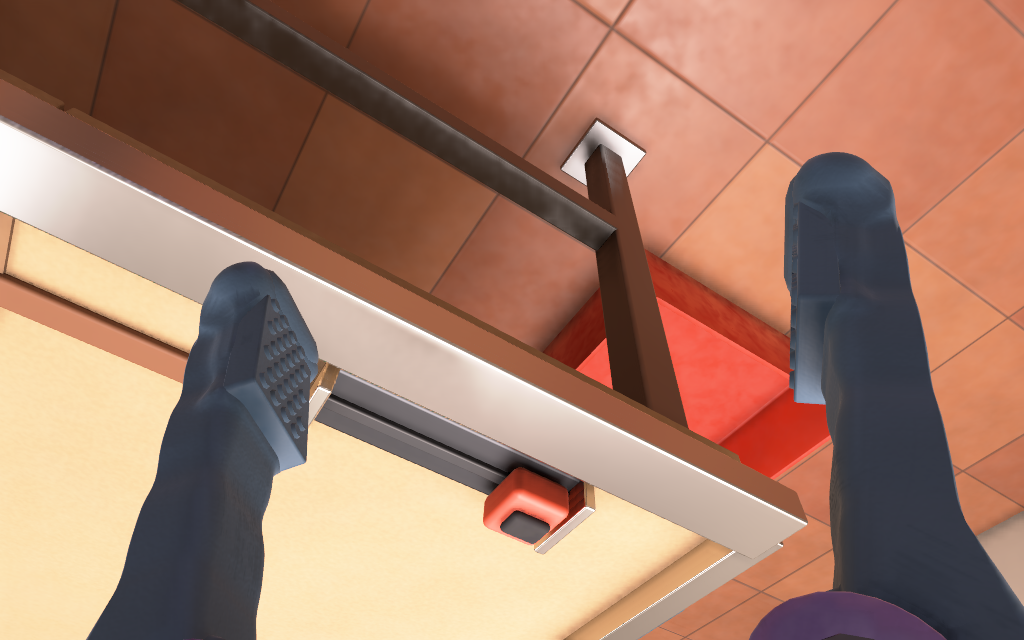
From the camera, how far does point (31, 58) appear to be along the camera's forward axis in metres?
1.080

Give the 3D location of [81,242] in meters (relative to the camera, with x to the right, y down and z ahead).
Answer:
(-0.242, -0.044, 0.361)

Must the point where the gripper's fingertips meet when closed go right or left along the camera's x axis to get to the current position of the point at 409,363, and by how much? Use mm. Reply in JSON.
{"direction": "left", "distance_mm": 68}

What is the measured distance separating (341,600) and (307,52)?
60.3cm

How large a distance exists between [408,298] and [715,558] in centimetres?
34.2

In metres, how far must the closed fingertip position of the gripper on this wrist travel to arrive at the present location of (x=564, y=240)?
1.127

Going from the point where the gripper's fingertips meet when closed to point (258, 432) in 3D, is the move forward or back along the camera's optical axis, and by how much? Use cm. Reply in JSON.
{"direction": "back", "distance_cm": 2.4}

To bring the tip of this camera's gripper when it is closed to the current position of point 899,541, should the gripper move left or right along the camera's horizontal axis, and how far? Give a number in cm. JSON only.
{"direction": "right", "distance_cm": 3.4}

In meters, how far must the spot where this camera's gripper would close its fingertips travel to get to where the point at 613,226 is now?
0.756

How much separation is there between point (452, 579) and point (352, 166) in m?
0.809

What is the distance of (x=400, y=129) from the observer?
799 millimetres

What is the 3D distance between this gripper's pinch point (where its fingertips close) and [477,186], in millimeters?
1081

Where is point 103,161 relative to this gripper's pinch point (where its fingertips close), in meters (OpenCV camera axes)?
(-0.218, -0.072, 0.202)

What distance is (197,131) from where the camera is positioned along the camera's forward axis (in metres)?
1.145

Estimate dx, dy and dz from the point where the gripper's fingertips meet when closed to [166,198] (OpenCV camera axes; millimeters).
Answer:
(-189, -54, 210)

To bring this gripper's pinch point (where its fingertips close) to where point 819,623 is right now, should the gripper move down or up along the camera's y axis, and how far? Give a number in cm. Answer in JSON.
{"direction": "down", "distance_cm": 3.7}

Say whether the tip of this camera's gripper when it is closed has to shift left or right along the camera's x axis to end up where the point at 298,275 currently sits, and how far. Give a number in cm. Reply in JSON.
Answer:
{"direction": "left", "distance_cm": 12.6}

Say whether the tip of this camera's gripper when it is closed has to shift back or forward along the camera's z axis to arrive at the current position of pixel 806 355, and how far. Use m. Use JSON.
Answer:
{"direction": "back", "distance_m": 0.038}

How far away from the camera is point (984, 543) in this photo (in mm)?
1722

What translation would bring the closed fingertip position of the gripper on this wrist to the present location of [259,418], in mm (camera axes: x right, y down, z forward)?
(-47, 28, -25)
